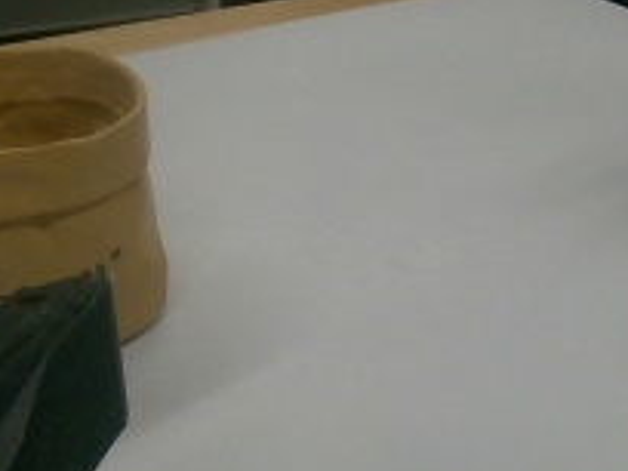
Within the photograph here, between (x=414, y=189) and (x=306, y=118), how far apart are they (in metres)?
0.083

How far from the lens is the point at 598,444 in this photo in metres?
0.191

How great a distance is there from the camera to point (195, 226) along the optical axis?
0.273 m

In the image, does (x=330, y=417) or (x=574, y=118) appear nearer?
(x=330, y=417)

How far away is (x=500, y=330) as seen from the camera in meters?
0.229

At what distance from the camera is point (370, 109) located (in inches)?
14.59

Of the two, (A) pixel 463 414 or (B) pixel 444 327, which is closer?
(A) pixel 463 414

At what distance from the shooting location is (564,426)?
0.197 metres

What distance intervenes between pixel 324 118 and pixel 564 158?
0.418 ft

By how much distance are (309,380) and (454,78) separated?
0.266 m

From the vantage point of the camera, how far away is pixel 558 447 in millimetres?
189

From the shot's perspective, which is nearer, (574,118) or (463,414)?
(463,414)

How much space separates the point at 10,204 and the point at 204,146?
0.161 metres

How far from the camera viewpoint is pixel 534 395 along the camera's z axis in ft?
0.676

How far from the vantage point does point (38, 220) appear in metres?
0.176

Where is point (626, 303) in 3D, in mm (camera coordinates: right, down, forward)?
(120, 26, 244)

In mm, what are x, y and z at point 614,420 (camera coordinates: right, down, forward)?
(94, 58, 199)
